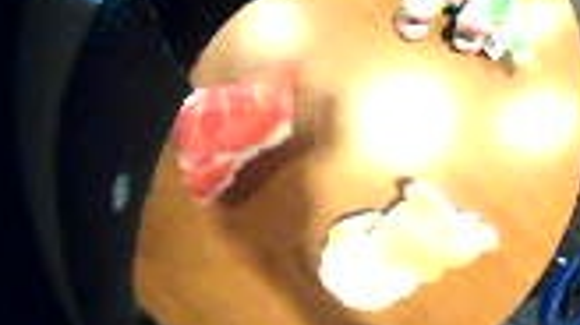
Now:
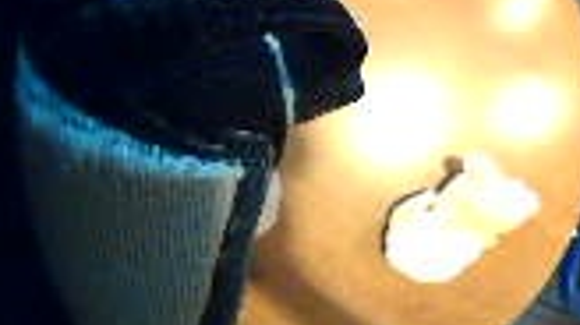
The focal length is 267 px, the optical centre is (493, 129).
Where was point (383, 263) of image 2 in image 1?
[319, 279]
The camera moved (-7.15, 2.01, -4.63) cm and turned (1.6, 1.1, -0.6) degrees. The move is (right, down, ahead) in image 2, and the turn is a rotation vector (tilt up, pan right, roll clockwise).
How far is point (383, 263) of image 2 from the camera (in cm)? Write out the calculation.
Same point in image 1: (319, 279)
Lens distortion: too large to triangulate
Depth ≈ 28.5 cm
